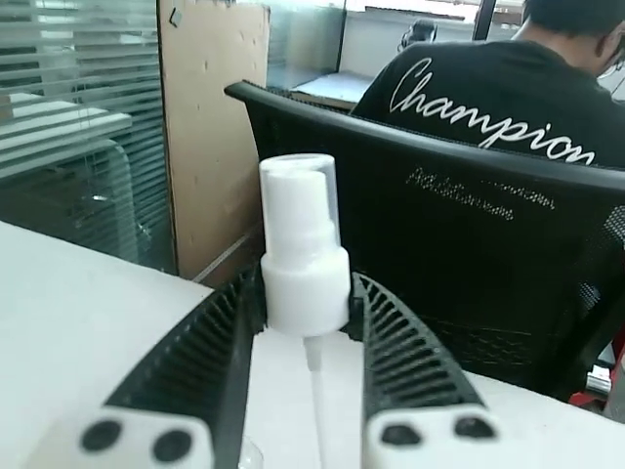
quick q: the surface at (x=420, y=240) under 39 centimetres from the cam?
nope
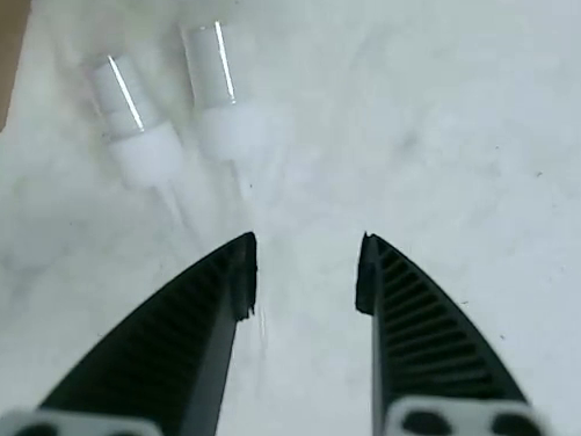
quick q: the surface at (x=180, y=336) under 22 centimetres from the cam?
yep
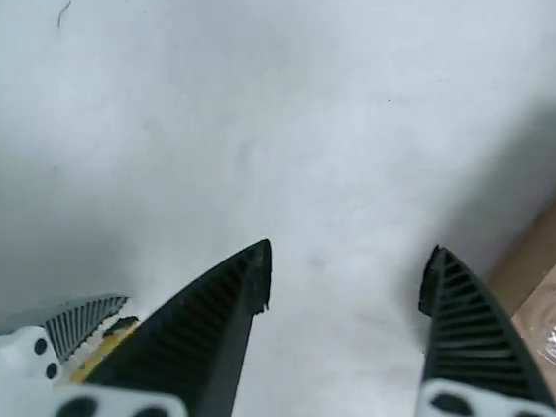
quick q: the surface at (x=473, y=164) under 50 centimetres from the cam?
yep
